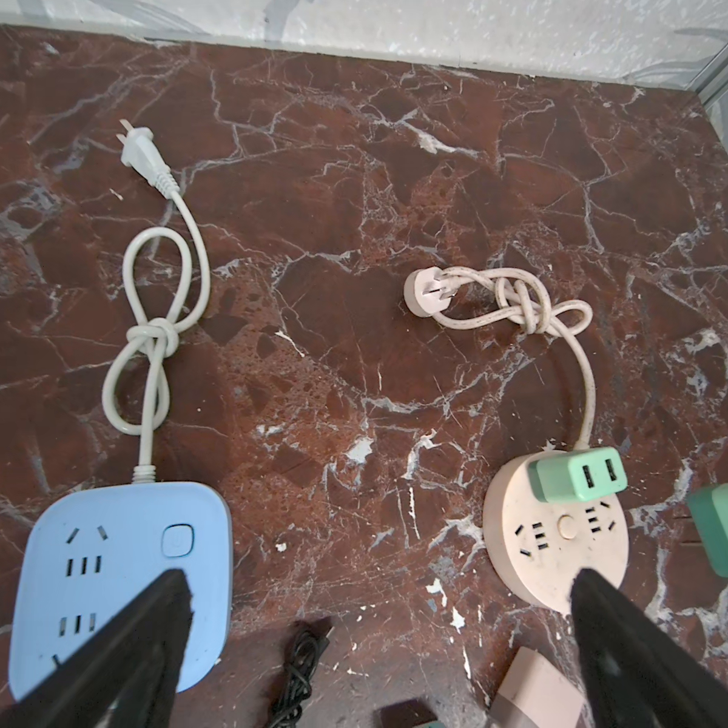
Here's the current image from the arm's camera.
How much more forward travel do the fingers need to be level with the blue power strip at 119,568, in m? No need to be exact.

0.09 metres

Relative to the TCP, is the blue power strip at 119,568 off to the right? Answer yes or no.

No

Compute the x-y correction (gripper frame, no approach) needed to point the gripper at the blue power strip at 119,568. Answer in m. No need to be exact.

Left by 0.14 metres / down by 0.10 metres

